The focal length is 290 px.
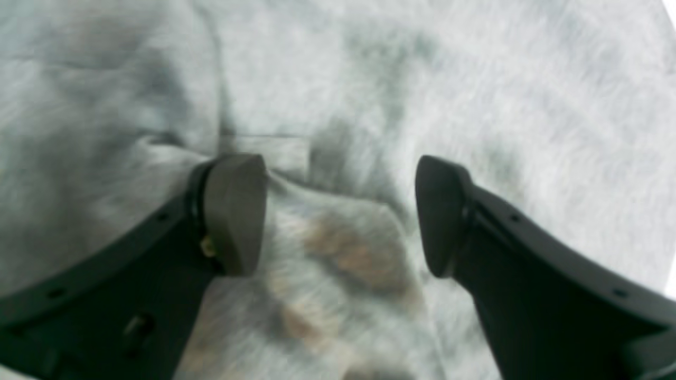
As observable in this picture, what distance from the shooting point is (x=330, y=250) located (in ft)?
0.362

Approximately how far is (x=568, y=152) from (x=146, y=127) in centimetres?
19.2

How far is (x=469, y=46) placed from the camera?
0.456 feet

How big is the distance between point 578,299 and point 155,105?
0.481ft

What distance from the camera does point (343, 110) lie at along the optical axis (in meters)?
0.132

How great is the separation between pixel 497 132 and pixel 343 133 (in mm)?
76

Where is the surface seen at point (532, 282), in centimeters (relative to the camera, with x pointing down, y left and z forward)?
(1.9, -4.1, 6.1)

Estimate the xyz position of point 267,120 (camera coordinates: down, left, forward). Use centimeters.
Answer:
(-3.2, 3.3, 13.3)

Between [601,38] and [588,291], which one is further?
[601,38]

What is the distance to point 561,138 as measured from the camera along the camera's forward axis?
0.143m

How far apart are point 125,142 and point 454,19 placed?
0.502 ft

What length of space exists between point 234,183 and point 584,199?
16.6 centimetres

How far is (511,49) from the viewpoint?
0.460 feet

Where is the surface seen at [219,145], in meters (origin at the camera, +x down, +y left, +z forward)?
(-0.019, 0.050, 0.121)

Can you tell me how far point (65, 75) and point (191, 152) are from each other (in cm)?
7.3

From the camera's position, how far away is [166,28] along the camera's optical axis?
12.5 cm

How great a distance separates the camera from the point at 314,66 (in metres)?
0.133

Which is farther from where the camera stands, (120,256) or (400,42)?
(400,42)

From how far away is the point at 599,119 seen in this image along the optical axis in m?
0.143

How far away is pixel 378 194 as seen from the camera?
12.7 centimetres

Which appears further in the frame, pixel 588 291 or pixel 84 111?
pixel 84 111
